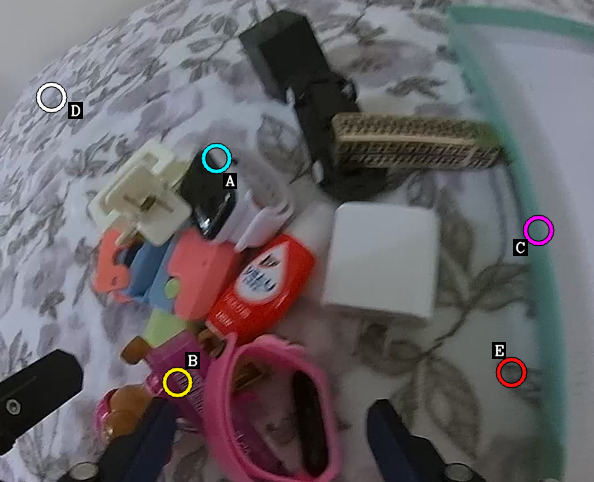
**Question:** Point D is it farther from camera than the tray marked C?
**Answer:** Yes.

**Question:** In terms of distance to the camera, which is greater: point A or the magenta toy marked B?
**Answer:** point A

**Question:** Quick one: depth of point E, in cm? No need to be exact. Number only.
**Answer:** 11

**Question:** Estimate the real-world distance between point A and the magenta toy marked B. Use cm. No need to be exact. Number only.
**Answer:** 9

